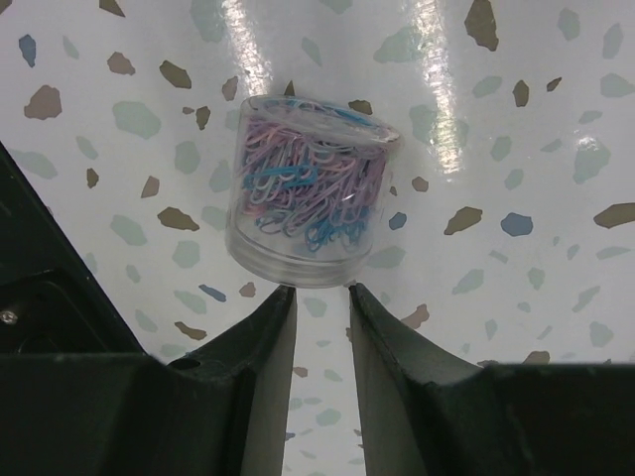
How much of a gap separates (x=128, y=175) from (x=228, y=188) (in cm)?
4.8

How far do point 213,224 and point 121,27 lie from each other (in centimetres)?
9.1

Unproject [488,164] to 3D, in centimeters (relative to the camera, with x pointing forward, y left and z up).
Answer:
(17.2, -7.2, 3.5)

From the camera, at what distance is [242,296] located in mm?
216

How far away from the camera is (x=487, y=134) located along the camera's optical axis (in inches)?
6.53

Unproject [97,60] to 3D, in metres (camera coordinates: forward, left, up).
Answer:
(0.159, 0.094, 0.076)

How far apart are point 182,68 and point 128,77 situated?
0.079 feet

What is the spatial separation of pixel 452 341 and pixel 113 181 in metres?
0.199

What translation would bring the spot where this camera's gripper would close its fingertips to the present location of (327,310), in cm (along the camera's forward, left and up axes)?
(6.9, -0.3, -1.9)

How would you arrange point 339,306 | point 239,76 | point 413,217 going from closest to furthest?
point 239,76
point 413,217
point 339,306

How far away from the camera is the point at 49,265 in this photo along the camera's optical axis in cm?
21.0

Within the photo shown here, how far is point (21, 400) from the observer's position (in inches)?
1.26

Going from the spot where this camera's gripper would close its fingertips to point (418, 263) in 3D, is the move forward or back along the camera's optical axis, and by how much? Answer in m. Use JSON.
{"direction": "forward", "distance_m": 0.050}

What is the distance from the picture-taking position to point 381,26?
0.148m

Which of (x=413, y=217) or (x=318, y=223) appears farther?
(x=413, y=217)

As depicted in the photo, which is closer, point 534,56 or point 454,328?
point 534,56

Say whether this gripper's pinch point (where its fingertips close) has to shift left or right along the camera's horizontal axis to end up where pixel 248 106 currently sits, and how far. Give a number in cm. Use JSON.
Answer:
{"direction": "left", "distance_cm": 2.7}

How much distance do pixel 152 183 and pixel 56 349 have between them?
12.7 cm

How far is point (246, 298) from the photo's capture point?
0.712 feet

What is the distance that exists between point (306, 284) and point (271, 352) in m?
0.065

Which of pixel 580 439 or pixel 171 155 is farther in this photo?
pixel 171 155

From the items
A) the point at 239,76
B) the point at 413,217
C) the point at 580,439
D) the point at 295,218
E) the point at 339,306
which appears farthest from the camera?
the point at 339,306

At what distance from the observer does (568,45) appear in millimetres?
147

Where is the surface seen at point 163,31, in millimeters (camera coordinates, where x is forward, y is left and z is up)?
(153, 64, 84)

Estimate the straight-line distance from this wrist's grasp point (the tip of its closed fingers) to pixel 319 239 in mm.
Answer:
21

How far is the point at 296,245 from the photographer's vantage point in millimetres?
143

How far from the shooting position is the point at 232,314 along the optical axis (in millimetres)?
223
